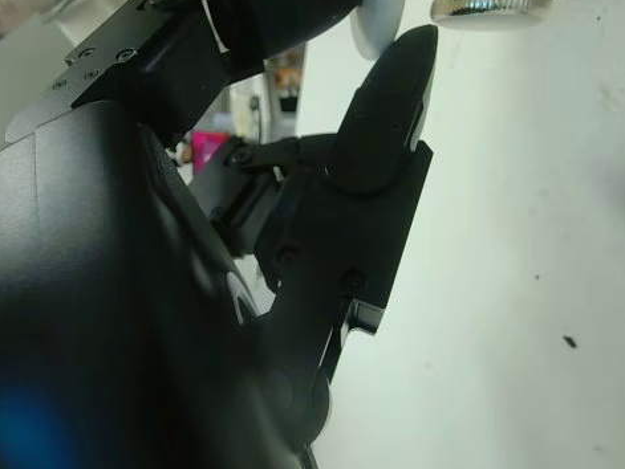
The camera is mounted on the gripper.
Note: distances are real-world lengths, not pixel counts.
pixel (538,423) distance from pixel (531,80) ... 134 mm.
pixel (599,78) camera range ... 131 mm.
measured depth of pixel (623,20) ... 121 mm.
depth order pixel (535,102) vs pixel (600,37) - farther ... Pixel (535,102).
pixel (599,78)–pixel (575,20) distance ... 23 mm.
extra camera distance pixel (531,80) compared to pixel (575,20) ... 22 mm.
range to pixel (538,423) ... 171 mm.
